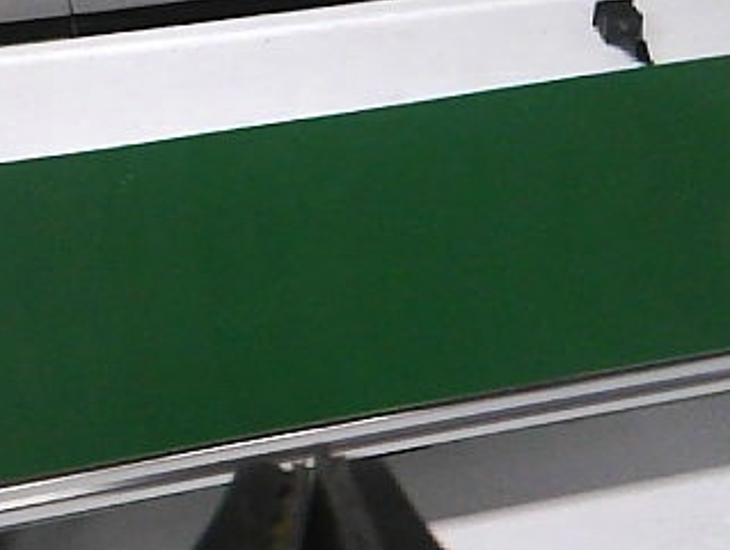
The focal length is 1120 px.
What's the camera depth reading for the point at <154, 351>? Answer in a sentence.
The camera sees the point at <154, 351> at a depth of 14.6 inches.
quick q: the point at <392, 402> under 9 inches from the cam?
No.
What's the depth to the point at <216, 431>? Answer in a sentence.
From where the picture was taken, the point at <216, 431> is about 13.8 inches away.
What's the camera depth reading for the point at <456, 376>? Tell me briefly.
The point at <456, 376> is at a depth of 14.5 inches.
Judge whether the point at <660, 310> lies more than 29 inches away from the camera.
No.
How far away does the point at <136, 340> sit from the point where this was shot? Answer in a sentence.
The camera sees the point at <136, 340> at a depth of 14.8 inches.
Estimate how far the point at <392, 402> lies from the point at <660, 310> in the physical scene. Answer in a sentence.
The actual distance between the point at <660, 310> and the point at <392, 402> is close to 3.9 inches.
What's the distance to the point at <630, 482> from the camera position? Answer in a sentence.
Measured from the camera, the point at <630, 482> is 16.7 inches away.
